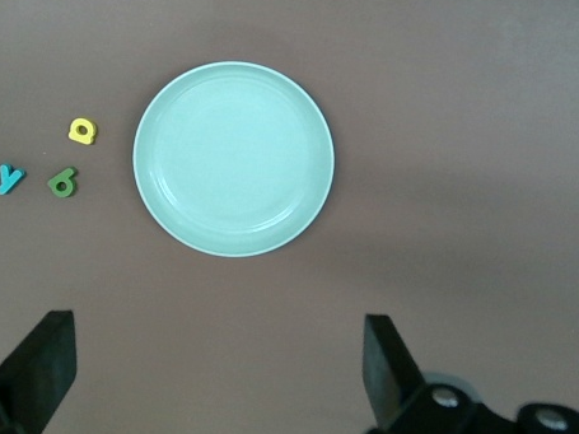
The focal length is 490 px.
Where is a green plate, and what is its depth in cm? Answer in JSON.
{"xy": [234, 158], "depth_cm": 50.6}
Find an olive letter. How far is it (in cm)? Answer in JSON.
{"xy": [62, 182], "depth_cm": 51.5}
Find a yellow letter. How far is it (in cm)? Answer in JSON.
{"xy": [82, 130], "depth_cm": 51.0}
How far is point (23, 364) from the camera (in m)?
0.118
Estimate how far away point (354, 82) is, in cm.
49.1
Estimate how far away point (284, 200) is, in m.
0.512
